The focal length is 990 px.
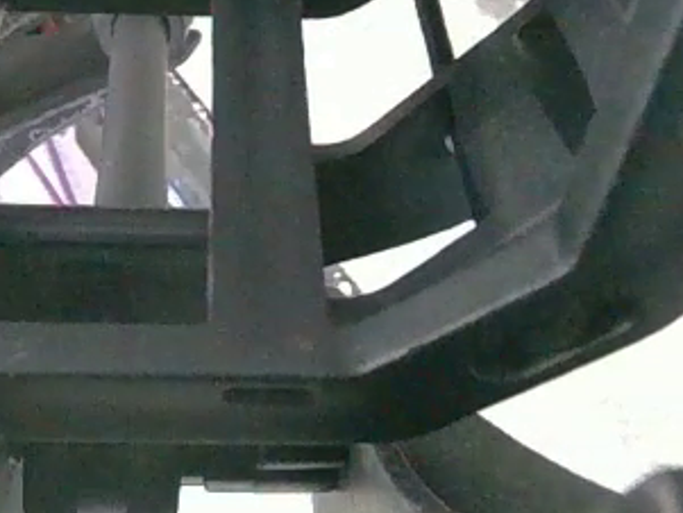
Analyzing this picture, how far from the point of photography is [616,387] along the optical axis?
0.293 meters

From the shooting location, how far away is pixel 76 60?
0.691 feet

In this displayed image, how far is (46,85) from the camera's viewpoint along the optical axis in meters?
0.211

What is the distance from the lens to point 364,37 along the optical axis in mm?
341
